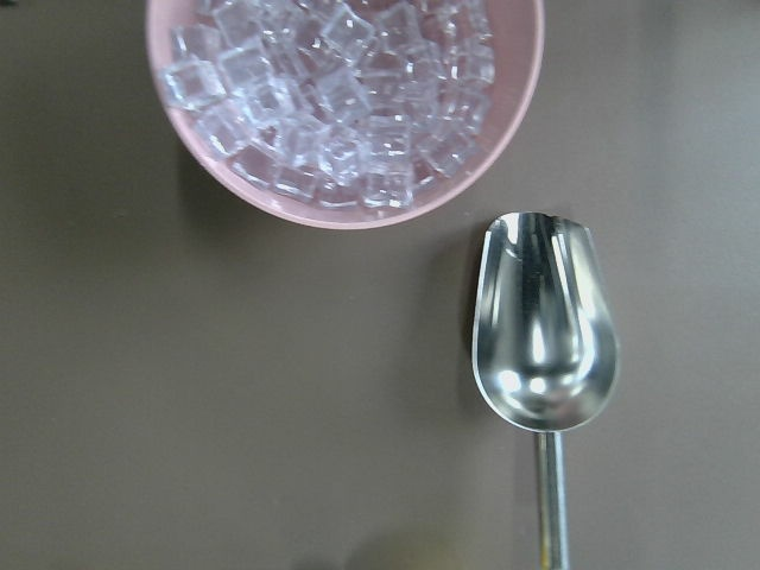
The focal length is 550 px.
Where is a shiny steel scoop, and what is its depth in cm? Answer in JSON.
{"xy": [544, 343], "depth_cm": 37.8}
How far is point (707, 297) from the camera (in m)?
0.407
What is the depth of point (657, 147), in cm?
39.2
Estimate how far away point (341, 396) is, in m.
0.396
